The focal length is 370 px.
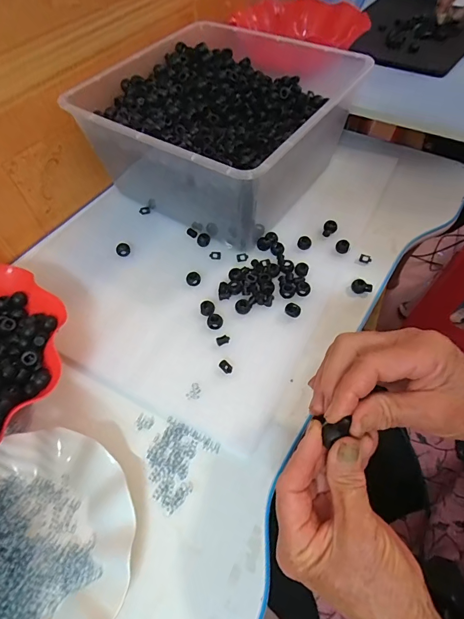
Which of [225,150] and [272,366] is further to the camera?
[225,150]

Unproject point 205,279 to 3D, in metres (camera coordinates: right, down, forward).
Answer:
(-0.033, -0.038, 0.458)

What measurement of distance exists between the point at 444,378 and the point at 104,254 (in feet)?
1.37

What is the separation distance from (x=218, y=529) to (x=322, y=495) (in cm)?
10.8

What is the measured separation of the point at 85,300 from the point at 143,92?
294 millimetres

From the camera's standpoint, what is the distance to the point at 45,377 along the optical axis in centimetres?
35.1

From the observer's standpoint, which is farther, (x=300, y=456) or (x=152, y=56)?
(x=152, y=56)

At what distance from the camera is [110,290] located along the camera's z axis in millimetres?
459

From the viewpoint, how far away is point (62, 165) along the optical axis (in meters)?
0.51

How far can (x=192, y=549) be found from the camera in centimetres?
30.6

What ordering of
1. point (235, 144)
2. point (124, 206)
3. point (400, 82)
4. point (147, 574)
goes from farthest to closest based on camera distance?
1. point (400, 82)
2. point (124, 206)
3. point (235, 144)
4. point (147, 574)

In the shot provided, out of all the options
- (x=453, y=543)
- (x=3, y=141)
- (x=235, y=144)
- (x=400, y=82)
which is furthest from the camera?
(x=400, y=82)

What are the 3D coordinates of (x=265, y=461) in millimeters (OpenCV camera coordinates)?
(31, 141, 339)

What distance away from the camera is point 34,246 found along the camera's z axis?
519mm

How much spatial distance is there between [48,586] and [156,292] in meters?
0.30

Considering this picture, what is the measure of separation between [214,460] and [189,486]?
31 millimetres

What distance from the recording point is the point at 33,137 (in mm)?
456

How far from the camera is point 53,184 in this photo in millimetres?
515

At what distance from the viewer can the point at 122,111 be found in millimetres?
480

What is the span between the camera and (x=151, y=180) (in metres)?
0.47

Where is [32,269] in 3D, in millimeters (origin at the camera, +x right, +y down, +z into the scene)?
(-266, -54, 486)

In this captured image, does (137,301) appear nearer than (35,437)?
No

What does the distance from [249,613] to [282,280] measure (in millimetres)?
319
